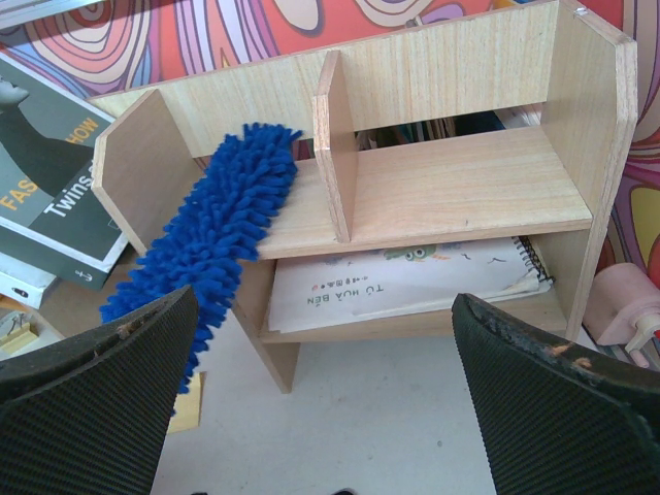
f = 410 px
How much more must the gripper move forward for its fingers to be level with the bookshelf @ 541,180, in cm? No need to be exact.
around 18 cm
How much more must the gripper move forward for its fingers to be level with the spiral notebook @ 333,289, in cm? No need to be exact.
around 18 cm
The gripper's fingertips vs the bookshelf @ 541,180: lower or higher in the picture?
lower
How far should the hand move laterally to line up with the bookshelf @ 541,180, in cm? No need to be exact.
18 cm right
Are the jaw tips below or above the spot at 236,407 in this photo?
above
